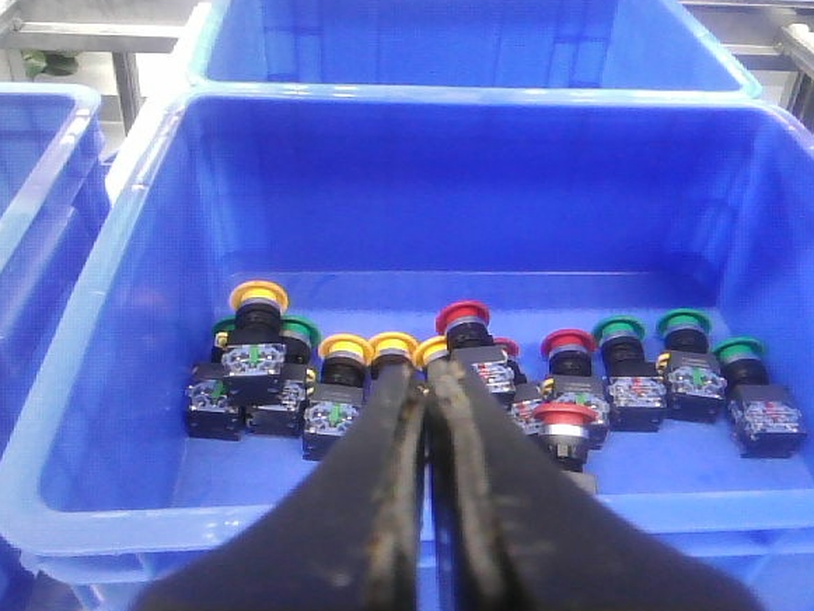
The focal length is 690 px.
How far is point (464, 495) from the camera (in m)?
0.08
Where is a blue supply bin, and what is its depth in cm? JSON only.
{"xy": [348, 21], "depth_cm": 76.0}
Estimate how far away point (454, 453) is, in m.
0.09
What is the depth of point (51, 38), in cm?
106.3
